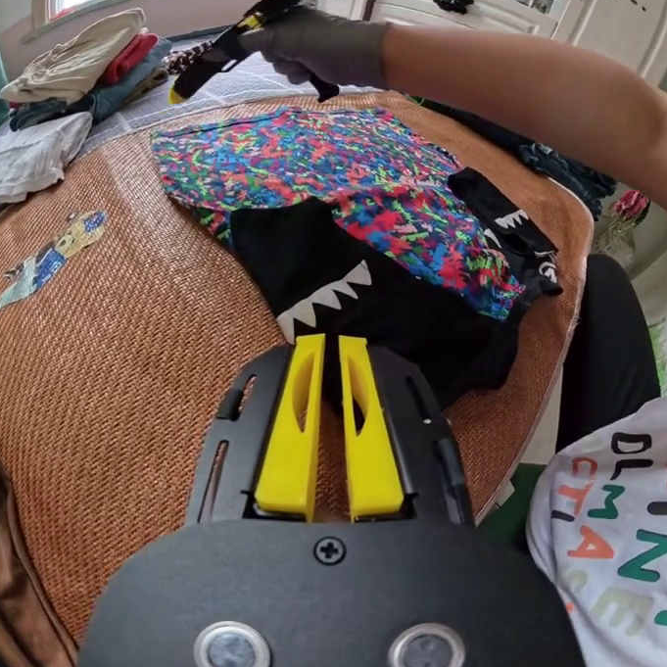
depth at point [553, 232] (metres):
0.600
point [538, 198] distance from viewpoint (metres):
0.678
point [528, 149] z-depth (metres):
0.802
measured depth of point [197, 243] (metres):
0.340
point [170, 329] depth from viewpoint (metres):
0.273
